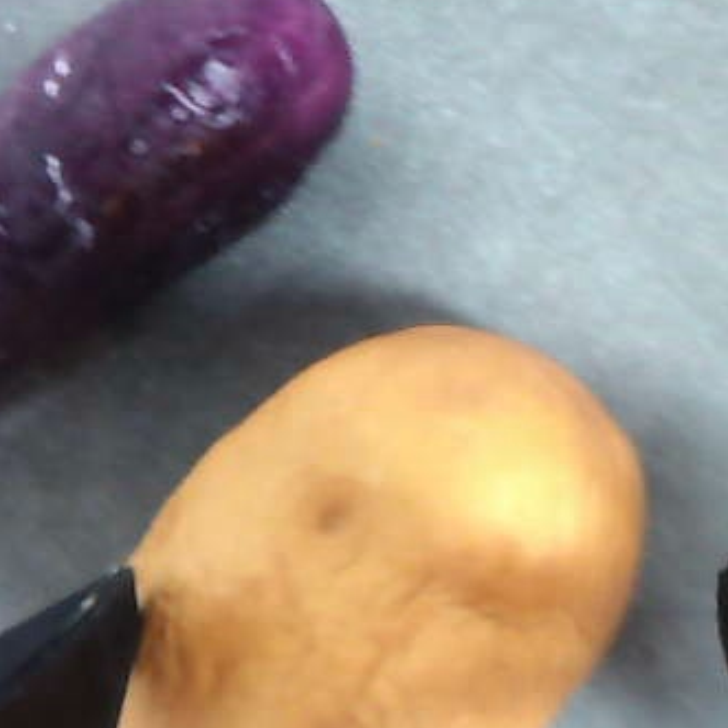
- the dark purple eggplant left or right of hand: left
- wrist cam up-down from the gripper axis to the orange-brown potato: up 0.3 centimeters
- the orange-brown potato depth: 12.9 centimeters
